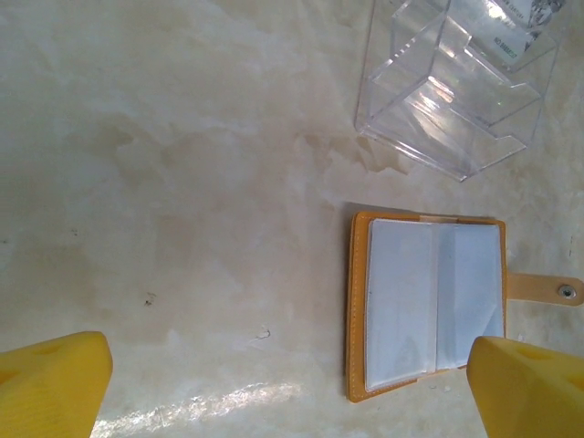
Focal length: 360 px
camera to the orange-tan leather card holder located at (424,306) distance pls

22.1cm

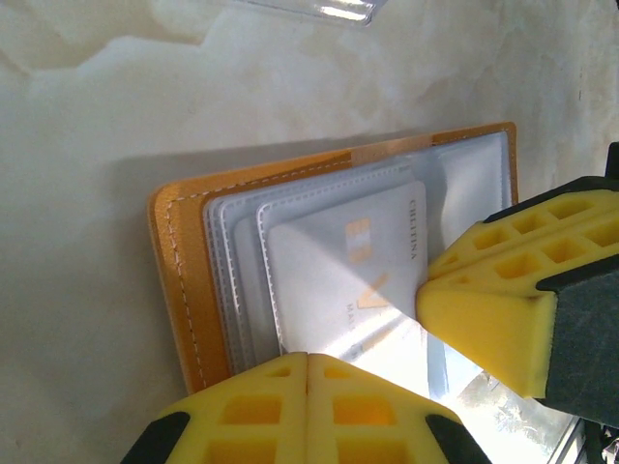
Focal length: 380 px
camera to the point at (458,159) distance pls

13.3cm

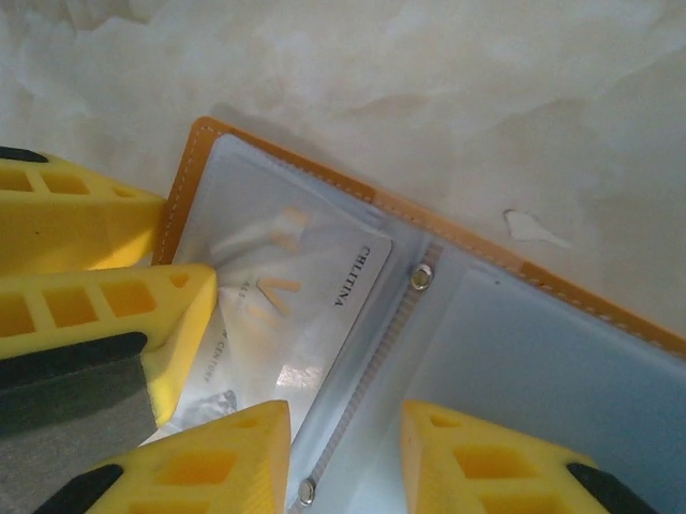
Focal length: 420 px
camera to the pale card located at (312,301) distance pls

11.7cm

